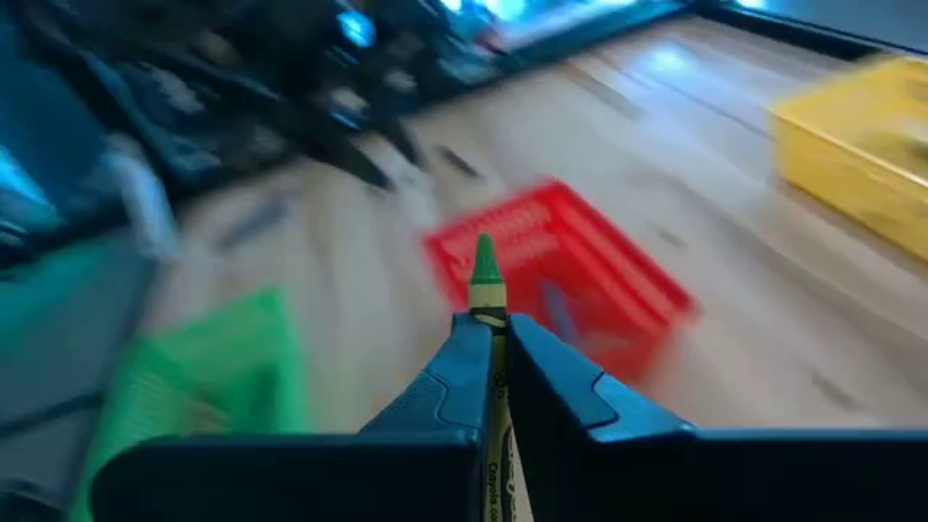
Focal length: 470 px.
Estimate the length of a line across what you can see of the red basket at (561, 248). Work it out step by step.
True size ≈ 15.3 cm
Edge pixels: (472, 214), (650, 363)
Apparent size = √((650 - 472)² + (363 - 214)²) = 232 px
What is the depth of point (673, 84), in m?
0.510
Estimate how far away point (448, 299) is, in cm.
36.4
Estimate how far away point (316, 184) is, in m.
0.559
